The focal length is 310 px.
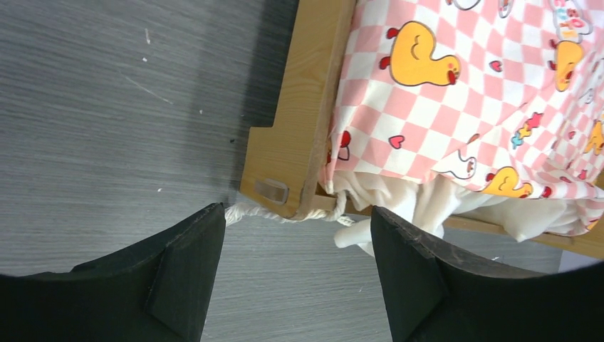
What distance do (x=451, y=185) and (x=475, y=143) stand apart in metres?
0.04

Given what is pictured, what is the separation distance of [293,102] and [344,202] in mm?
79

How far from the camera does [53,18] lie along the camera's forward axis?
203 mm

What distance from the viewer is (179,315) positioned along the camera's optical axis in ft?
0.31

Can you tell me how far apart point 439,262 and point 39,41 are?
265mm

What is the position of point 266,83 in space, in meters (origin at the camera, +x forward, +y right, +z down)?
(0.284, -0.033, -0.082)

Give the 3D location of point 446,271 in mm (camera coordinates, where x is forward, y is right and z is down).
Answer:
(72, 34, 23)

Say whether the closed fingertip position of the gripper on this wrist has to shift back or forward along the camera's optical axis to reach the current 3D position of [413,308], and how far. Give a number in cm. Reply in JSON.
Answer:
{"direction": "back", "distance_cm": 5.7}

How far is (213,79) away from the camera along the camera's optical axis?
259 millimetres

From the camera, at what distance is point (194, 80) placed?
252 millimetres

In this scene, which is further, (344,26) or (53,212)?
(53,212)

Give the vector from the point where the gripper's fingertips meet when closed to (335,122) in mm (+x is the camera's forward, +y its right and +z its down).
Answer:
(38, 23, -48)

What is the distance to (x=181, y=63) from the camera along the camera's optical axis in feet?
0.81

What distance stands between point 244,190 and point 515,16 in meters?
0.24

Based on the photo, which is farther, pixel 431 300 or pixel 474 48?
pixel 474 48

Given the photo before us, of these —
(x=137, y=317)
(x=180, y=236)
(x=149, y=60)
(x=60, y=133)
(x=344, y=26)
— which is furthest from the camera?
(x=149, y=60)

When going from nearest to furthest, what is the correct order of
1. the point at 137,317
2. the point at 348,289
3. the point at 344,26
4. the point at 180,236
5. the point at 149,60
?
the point at 137,317 < the point at 180,236 < the point at 344,26 < the point at 149,60 < the point at 348,289

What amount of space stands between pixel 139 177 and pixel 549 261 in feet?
2.58

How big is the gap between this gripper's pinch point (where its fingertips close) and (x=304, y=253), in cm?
19.2

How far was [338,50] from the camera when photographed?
0.19 m

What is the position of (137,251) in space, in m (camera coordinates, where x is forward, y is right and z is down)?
(0.087, -0.047, 0.022)

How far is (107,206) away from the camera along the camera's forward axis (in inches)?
9.14

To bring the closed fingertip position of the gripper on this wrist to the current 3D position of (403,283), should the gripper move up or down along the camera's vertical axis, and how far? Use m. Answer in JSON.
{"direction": "down", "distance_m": 0.019}

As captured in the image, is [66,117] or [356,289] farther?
[356,289]

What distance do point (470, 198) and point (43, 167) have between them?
1.113ft

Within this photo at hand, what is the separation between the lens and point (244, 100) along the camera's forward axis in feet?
0.90

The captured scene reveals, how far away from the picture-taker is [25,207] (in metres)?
0.21
